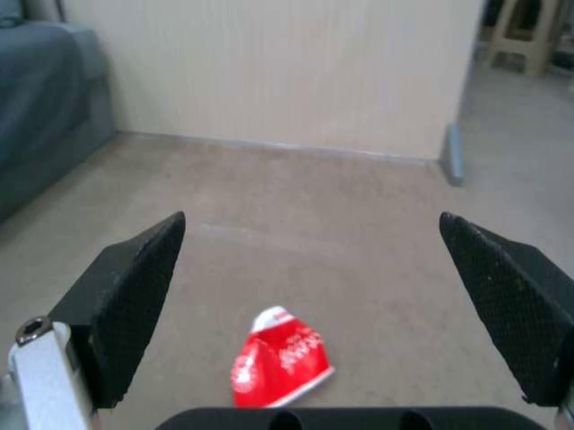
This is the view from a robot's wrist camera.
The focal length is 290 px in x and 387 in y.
**Quick one: depth of pixel (301, 285), in mm? A rough figure will do.**
615 mm

**Quick one: depth of pixel (149, 66), in mm? A rough figure will do.**
1037 mm

**Quick one: depth of pixel (503, 32), in mm? A rough figure will do.**
2300 mm

**Quick one: depth of pixel (462, 165), in mm? A rough figure will do.**
1066 mm

